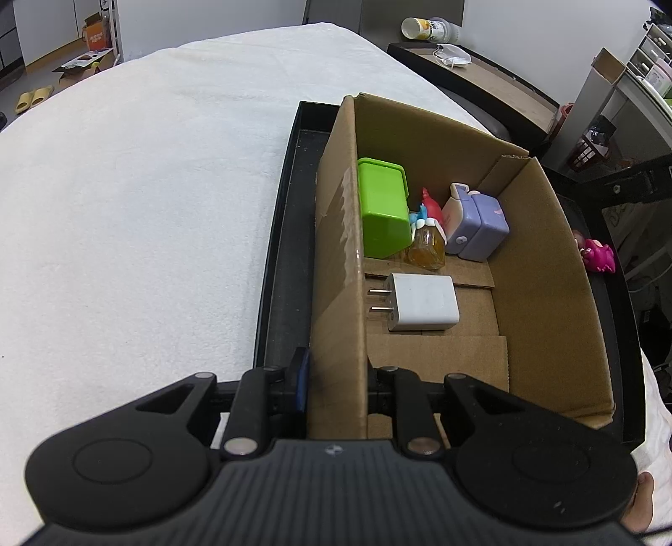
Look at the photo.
estimated depth of the spot at pixel (463, 33): 66.8 cm
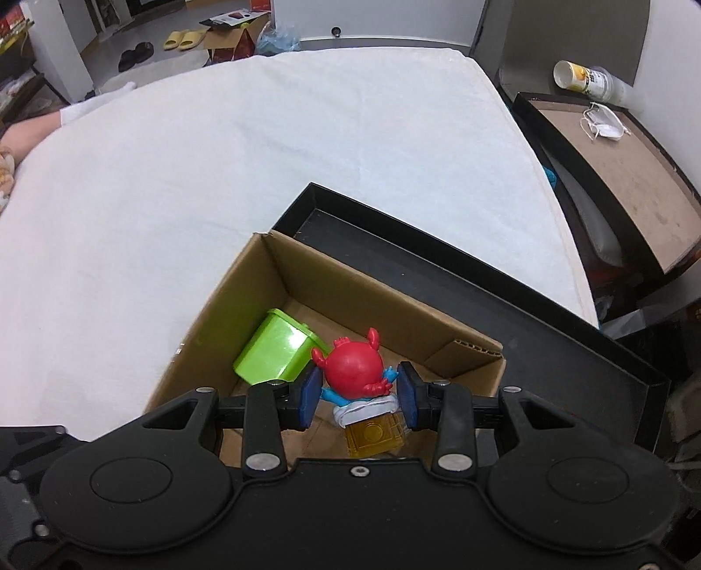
estimated depth of the spot at pixel (434, 129): 36.2 cm
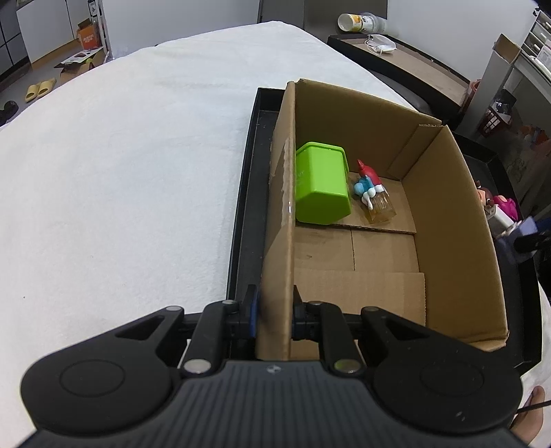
estimated depth of the spot at pixel (363, 200): 23.4 cm
